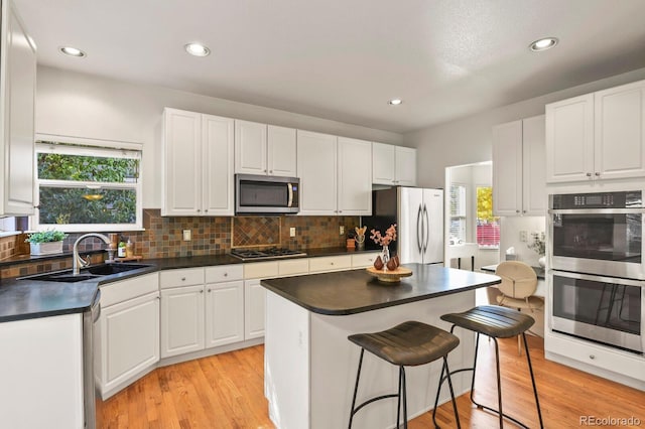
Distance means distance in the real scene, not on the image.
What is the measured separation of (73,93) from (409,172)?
13.7ft

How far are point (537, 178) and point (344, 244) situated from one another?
97.1 inches

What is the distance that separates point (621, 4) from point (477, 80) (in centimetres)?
121

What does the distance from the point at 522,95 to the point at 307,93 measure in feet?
7.68

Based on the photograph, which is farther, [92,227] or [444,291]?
[92,227]

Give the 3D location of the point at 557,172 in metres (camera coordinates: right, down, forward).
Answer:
(2.13, -0.38, 2.99)

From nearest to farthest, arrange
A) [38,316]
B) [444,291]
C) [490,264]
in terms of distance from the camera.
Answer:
[38,316], [444,291], [490,264]

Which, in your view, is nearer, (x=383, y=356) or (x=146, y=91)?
(x=383, y=356)

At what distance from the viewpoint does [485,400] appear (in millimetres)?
2447

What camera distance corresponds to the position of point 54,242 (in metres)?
2.65

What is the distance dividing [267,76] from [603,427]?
12.1 ft

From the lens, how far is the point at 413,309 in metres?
2.22

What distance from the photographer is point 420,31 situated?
2352 mm

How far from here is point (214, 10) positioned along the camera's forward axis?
2.11 meters

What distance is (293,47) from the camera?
2582 mm

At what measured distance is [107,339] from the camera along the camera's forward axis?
2.39 m

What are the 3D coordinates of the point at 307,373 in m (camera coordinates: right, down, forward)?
(-0.08, 0.85, 1.77)

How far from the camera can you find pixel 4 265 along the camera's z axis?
7.14ft

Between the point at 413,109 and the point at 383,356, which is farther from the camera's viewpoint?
the point at 413,109

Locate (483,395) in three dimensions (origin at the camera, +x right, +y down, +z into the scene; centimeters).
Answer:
(122, 138, 252)

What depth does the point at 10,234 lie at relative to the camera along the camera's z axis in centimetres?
247

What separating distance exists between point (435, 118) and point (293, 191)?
87.5 inches

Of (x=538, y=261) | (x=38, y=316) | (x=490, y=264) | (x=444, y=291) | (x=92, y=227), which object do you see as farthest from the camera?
(x=490, y=264)
